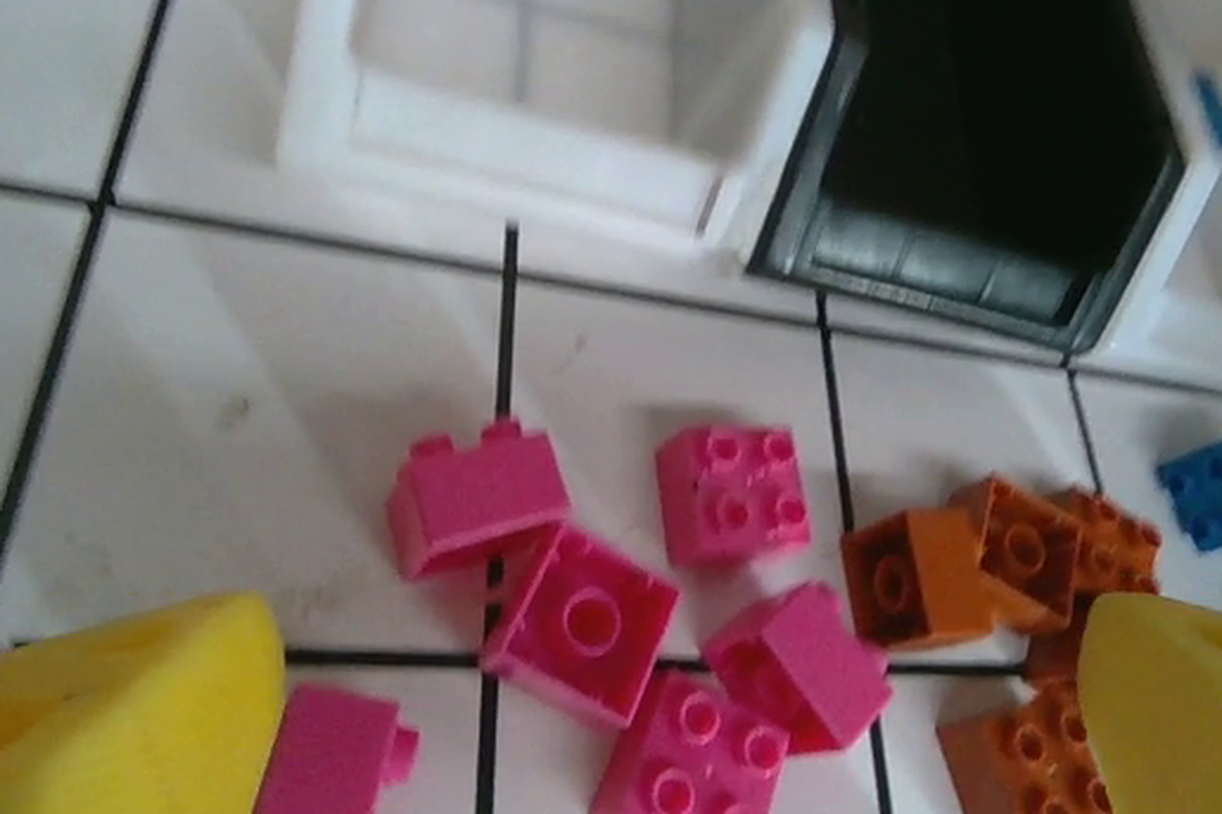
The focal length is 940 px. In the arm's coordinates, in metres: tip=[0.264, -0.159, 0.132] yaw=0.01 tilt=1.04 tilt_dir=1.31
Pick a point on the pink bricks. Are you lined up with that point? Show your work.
Pink bricks: pixel (594, 620)
Spot straight below the gripper: (417, 739)
Offset right in the image ≈ 0.031 m
Offset up in the image ≈ 0.024 m
Image right, in the arm's axes = (cos(yaw), sin(yaw)) = (cos(0.01), sin(0.01)) = (1.000, 0.010)
Image up, in the arm's axes = (-sin(yaw), cos(yaw)) = (-0.010, 1.000)
Move = offset right × image right + offset up × image up = 0.031 × (1.000, 0.010) + 0.024 × (-0.010, 1.000) = (0.031, 0.024) m
Goal = tip + move = (0.264, -0.159) + (0.031, 0.024) = (0.295, -0.135) m
Distance to move = √(0.031² + 0.024²) = 0.039 m
Lined up (within 0.02 m)? 0.039 ≥ 0.02, so no
